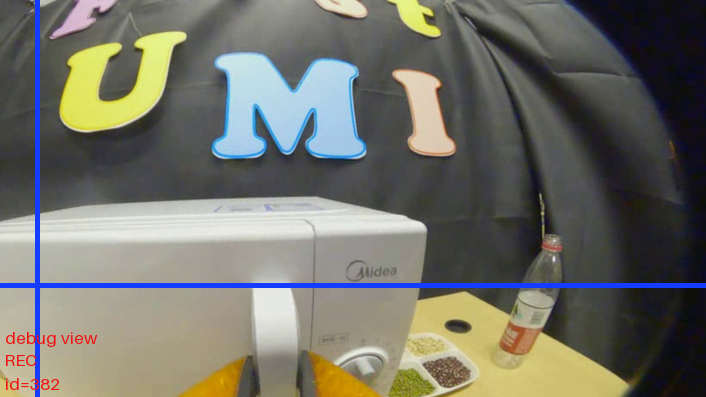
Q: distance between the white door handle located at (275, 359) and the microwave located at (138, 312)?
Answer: 81 millimeters
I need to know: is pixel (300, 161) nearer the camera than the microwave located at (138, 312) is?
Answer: no
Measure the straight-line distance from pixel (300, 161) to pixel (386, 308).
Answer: 465 millimeters
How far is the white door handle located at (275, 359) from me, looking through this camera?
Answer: 97 millimeters
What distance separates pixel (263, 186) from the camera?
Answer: 537 millimeters
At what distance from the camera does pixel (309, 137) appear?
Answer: 586 millimeters
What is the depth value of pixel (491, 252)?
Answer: 762 millimeters
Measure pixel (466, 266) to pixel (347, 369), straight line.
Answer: 684 millimeters
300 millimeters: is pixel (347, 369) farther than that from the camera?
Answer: no
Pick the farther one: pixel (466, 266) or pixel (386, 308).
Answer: pixel (466, 266)
